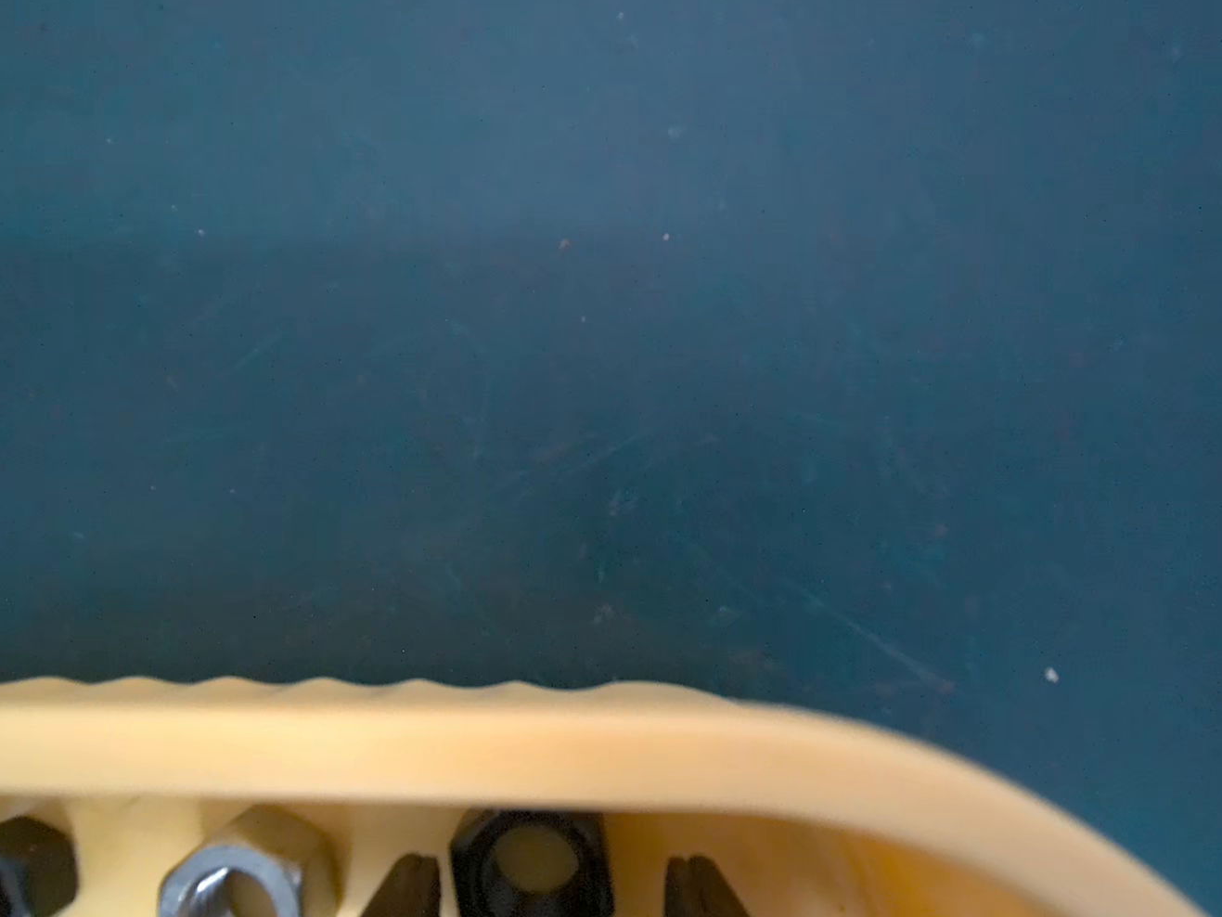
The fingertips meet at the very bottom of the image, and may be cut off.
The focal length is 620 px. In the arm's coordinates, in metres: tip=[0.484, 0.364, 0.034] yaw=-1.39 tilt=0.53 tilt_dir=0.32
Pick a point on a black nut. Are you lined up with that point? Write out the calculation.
Black nut: at (529, 889)
Going straight down, the gripper lands at: (545, 886)
Error right in the picture ≈ -0.002 m
Error up in the picture ≈ -0.002 m
Picture right, in the arm's axes = (cos(yaw), sin(yaw)) = (cos(-1.39), sin(-1.39)) = (0.180, -0.984)
Picture up, in the arm's axes = (-sin(yaw), cos(yaw)) = (0.984, 0.180)
Move = error right × picture right + error up × picture up = -0.002 × (0.180, -0.984) + (-0.002) × (0.984, 0.180) = (-0.002, 0.002) m
Goal = tip + move = (0.484, 0.364) + (-0.002, 0.002) = (0.482, 0.366) m
Length of the move = √((-0.002)² + 0.002²) = 0.003 m
Lined up (within 0.02 m)? 0.003 < 0.02, so yes
